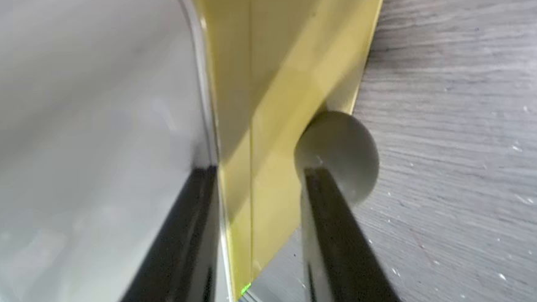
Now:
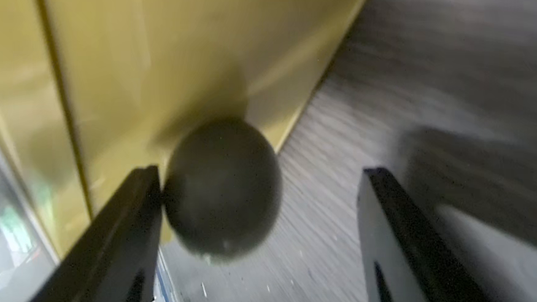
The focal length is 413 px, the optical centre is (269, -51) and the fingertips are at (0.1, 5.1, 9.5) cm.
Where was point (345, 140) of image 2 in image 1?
[397, 93]
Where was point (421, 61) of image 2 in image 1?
[430, 19]
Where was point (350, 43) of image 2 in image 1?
[381, 27]
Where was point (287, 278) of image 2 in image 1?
[381, 220]
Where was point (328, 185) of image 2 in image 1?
[394, 130]
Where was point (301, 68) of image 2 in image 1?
[355, 57]
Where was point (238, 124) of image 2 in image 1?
[327, 113]
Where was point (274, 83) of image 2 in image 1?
[344, 74]
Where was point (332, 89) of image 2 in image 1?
[376, 63]
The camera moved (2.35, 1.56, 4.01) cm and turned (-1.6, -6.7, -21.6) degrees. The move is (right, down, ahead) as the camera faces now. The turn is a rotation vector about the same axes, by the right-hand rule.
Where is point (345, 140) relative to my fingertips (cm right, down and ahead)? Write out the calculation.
In image 1: (397, 93)
Lens distortion: small, but non-square pixels can throw off triangulation
Depth ≈ 10.6 cm
Right of the camera ≈ 2.0 cm
Down from the camera ≈ 4.6 cm
From the fingertips = (right, down, depth) - fingertips = (2.0, 4.6, 10.6) - (0.1, 5.1, 9.5) = (1.9, -0.5, 1.1) cm
Would closing now pinch that exact spot? maybe
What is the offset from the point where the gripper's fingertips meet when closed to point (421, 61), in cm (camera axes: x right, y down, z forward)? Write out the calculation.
In image 1: (430, 19)
Lens distortion: small, but non-square pixels can throw off triangulation
Depth ≈ 7.9 cm
Right of the camera = (x - centre x) × depth / focal length = (421 - 269) × 7.9 / 413 = 2.9 cm
Down from the camera = (y - centre y) × depth / focal length = (61 - (-51)) × 7.9 / 413 = 2.1 cm
From the fingertips = (right, down, depth) - fingertips = (2.9, 2.1, 7.9) - (0.1, 5.1, 9.5) = (2.8, -3.0, -1.6) cm
Would closing now pinch that exact spot? no
